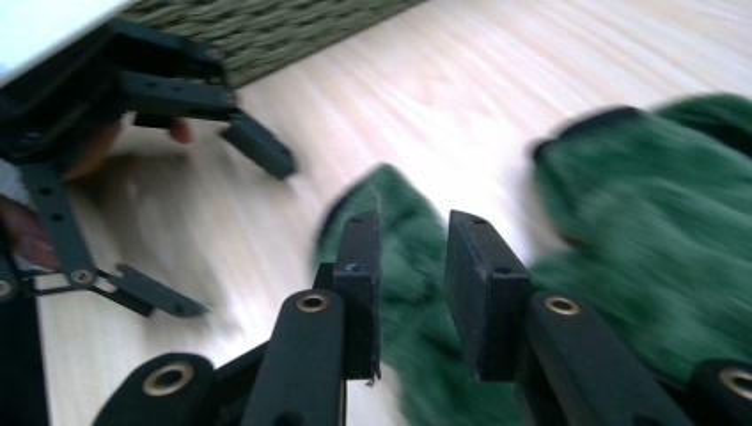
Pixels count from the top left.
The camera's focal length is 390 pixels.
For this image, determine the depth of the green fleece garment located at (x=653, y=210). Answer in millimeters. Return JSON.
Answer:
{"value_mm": 130}
